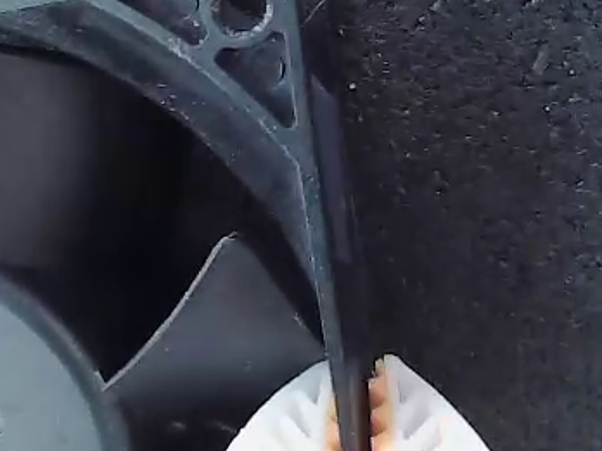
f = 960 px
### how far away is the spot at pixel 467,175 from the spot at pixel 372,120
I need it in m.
approximately 0.013 metres

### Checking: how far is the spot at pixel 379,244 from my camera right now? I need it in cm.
approximately 11.7 centimetres

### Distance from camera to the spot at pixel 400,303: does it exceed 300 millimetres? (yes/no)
no

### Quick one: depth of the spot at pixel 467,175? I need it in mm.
approximately 112 millimetres

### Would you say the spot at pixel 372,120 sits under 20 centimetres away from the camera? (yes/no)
yes

